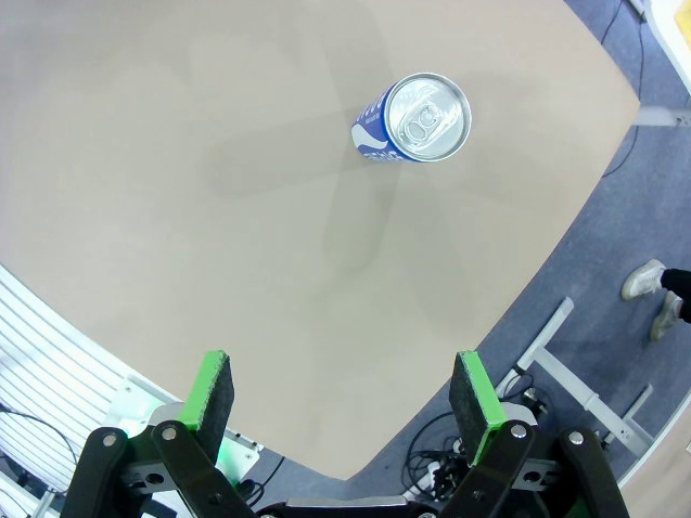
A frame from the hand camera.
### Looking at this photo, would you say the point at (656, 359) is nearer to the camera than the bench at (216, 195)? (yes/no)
no

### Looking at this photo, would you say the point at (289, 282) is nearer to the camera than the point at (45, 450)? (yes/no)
yes

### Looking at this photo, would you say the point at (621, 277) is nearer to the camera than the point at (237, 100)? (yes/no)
no

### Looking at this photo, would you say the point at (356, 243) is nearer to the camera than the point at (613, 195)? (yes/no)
yes

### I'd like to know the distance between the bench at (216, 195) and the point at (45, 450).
around 64.7 cm

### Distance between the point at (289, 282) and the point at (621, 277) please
around 172.6 cm

